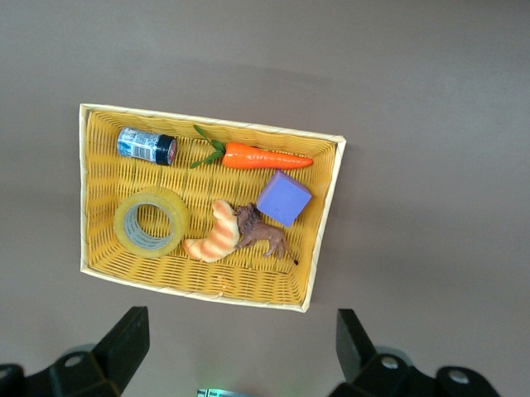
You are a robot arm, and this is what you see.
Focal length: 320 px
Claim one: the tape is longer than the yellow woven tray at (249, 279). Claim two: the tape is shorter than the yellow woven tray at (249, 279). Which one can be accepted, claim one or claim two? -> claim two
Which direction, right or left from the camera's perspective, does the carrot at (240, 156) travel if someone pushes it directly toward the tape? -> left
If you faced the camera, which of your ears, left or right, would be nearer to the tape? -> right
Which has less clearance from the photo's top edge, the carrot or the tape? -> the carrot
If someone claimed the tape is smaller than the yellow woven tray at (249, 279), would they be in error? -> no
